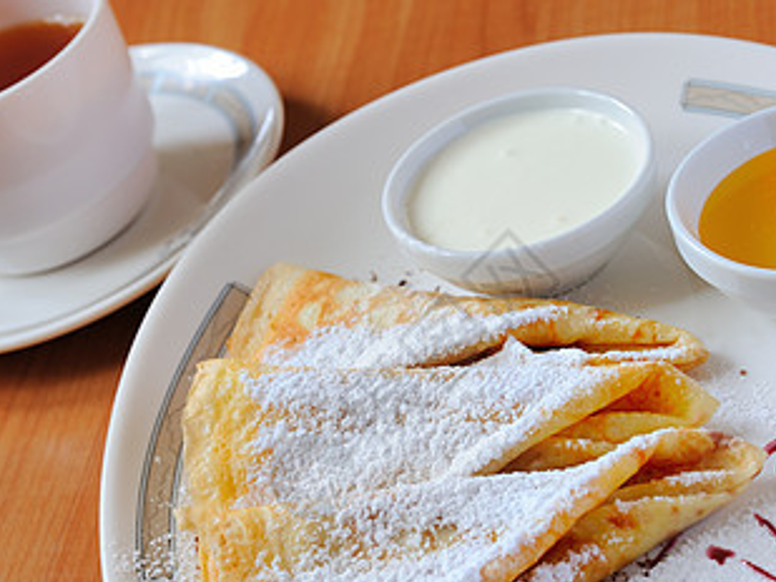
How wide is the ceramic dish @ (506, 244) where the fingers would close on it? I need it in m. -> I'd say 0.066 m.
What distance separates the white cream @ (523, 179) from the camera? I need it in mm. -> Roughly 474 mm from the viewpoint.
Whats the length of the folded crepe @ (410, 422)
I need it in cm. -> around 12.1 cm
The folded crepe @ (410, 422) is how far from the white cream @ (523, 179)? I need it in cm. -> About 8.7 cm apart.
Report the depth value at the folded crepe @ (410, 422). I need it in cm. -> Close to 42.0 cm.
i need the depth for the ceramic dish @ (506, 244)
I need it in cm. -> The camera is 45.7 cm from the ceramic dish @ (506, 244).
